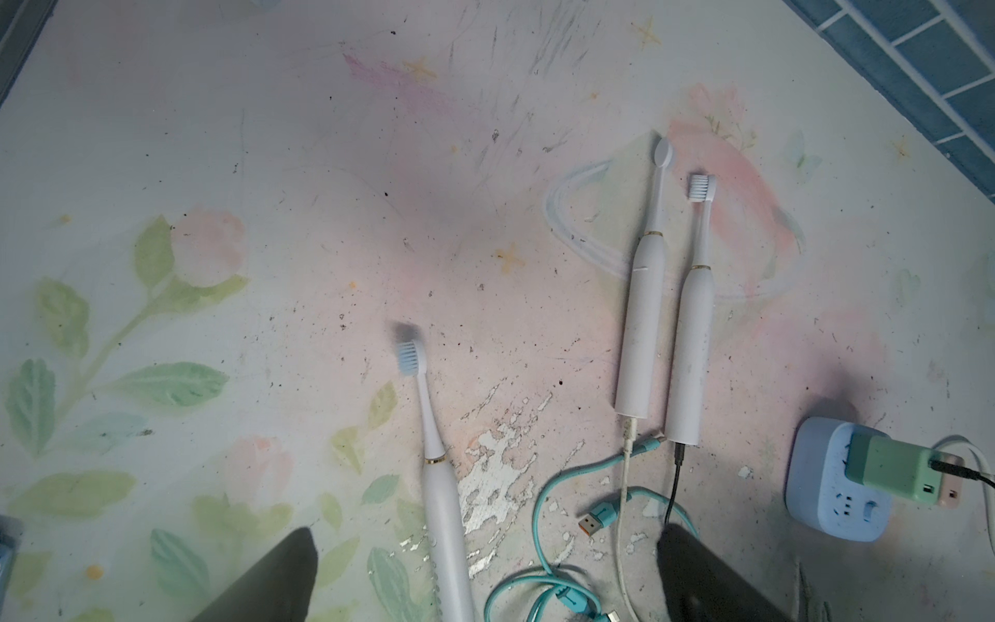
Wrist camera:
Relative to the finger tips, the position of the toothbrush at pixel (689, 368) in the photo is higher.
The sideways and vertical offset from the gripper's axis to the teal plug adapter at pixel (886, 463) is 0.329 m to the right and 0.128 m down.
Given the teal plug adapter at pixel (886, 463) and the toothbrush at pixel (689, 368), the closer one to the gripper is the toothbrush.
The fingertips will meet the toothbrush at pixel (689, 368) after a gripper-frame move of 0.164 m to the right, 0.062 m down and 0.175 m forward.
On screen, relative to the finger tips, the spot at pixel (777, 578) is lower.
